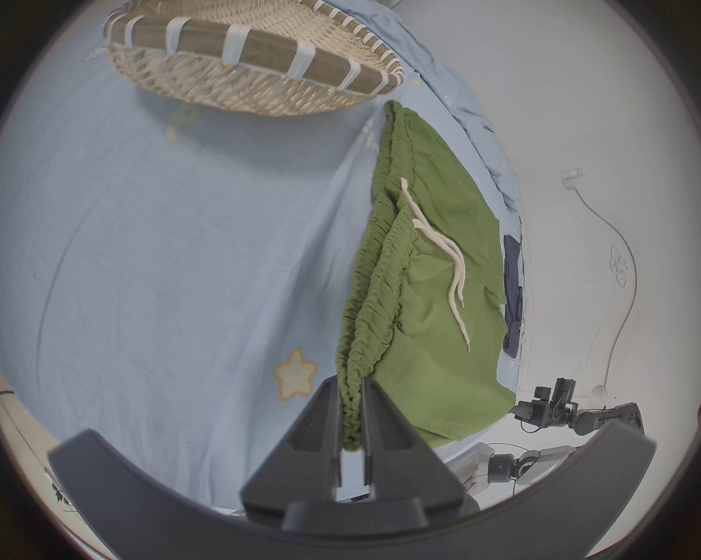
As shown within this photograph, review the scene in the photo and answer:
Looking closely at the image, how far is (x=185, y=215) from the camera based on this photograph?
3.55 inches

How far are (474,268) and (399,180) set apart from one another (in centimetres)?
20.5

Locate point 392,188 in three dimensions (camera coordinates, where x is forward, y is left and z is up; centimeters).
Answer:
(17.6, -4.3, 9.2)

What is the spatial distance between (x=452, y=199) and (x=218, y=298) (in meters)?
0.297

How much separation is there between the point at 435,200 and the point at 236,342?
25.5 centimetres

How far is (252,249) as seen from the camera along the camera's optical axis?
0.114 m

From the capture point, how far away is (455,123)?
17.27 inches

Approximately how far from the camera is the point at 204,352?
0.091 metres

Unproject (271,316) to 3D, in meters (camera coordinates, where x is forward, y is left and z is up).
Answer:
(0.117, 0.051, -0.024)

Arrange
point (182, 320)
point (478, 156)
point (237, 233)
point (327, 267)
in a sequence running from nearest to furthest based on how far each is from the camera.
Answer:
1. point (182, 320)
2. point (237, 233)
3. point (327, 267)
4. point (478, 156)

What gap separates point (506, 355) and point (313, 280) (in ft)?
2.181

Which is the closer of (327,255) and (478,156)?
(327,255)

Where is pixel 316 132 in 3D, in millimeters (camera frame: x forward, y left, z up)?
(148, 31, 139)

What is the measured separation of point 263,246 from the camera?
0.387ft

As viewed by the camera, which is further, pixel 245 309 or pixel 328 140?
pixel 328 140

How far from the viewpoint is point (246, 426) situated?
9.7cm

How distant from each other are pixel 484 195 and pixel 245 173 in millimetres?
605

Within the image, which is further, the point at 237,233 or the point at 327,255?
the point at 327,255

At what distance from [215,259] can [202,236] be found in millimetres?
17

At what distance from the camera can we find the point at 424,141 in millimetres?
238

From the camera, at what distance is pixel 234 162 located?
108 mm

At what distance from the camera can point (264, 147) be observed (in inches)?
4.75

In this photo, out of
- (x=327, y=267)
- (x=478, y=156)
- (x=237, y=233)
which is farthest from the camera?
(x=478, y=156)
